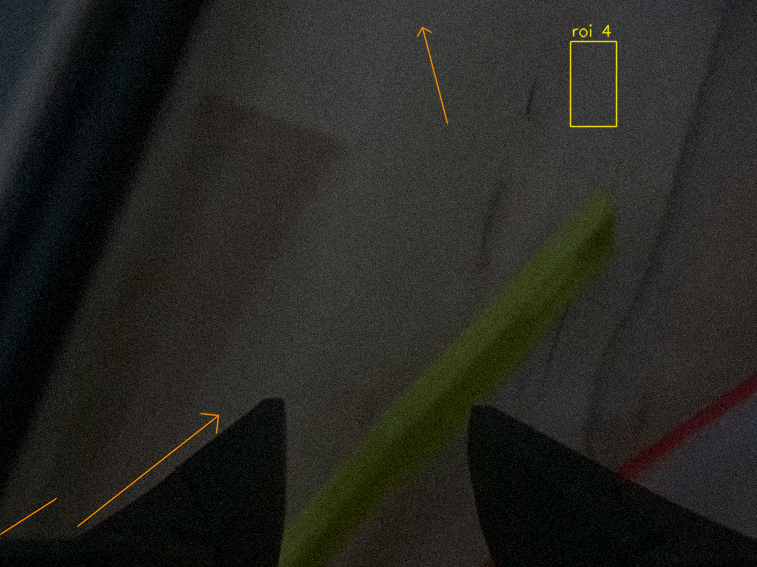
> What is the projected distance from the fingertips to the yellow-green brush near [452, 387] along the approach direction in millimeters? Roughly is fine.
About 18 mm.
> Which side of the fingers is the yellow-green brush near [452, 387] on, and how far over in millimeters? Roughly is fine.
It's 16 mm to the right.
